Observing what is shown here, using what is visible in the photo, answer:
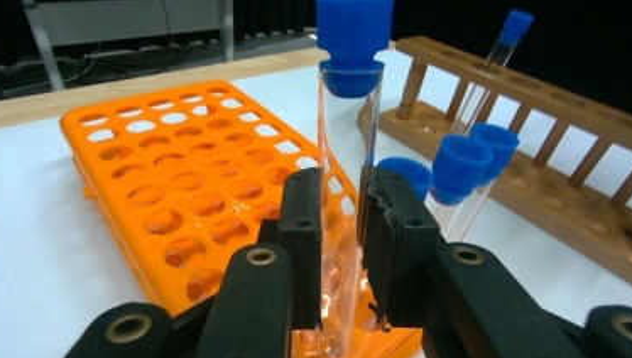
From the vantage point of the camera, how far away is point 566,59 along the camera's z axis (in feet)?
2.960

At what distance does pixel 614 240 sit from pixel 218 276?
0.262 metres

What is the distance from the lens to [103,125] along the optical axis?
0.230 meters

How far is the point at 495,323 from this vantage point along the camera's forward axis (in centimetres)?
5.5

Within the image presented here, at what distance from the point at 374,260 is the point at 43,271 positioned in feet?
0.660

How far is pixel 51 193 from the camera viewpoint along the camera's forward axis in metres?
0.244

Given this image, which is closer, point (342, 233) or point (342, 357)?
point (342, 233)

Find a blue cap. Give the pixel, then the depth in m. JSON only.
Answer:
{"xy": [352, 32], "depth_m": 0.067}

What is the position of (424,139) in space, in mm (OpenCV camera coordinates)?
(98, -35, 332)

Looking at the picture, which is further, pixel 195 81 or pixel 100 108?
pixel 195 81

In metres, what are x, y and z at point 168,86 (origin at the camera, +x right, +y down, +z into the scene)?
(-0.176, -0.109, 0.434)

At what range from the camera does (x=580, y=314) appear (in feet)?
0.710

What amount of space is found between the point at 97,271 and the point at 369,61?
201 mm

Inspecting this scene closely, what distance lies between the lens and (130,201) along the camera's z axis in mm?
181

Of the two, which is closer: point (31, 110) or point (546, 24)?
point (31, 110)

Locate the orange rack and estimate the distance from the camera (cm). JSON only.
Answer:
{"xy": [169, 179], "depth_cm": 19.5}

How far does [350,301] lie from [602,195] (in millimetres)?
293

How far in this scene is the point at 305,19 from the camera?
8.389 ft

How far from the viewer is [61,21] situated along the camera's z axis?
136.3 centimetres
